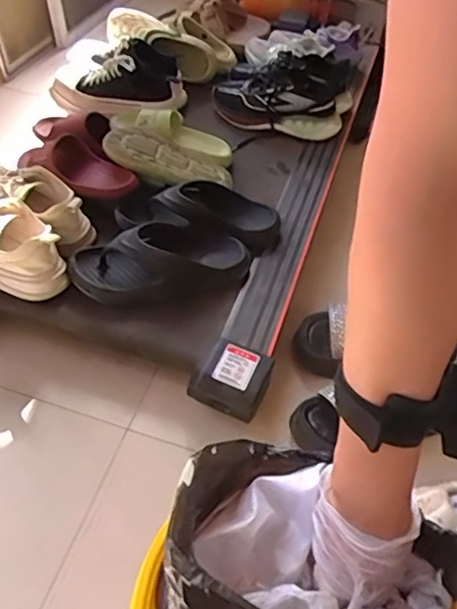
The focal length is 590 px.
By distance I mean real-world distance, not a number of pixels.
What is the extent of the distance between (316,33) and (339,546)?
1.326 m

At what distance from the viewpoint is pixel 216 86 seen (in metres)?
1.337

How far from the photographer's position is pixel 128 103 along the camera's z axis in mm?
1180

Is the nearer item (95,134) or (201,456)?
(201,456)

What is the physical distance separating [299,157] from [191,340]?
0.532 meters

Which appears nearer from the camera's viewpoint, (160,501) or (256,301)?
(160,501)

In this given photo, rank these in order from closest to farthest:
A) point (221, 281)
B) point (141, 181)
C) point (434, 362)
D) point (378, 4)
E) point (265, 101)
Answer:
point (434, 362), point (221, 281), point (141, 181), point (265, 101), point (378, 4)

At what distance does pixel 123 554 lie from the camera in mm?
744

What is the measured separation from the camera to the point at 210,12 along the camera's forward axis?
4.941 feet

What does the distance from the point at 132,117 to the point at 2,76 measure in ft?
2.379

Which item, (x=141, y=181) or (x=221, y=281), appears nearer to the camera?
(x=221, y=281)

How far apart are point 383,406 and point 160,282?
59.8 cm

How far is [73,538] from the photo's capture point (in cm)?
76.3

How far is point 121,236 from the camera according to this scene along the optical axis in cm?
89.4

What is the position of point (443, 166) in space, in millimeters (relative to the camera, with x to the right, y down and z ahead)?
(100, -65, 271)

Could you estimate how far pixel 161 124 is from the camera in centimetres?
108.3

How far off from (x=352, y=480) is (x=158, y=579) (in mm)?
177

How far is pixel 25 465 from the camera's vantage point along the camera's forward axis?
0.810m

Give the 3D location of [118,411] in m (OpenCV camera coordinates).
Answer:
(-0.160, 0.154, 0.867)

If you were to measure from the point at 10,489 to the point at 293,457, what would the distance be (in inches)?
17.38

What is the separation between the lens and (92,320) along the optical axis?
34.88 inches

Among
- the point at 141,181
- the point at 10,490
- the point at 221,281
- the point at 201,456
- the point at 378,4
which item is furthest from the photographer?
the point at 378,4

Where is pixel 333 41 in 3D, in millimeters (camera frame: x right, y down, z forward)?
(258, -643, 1390)
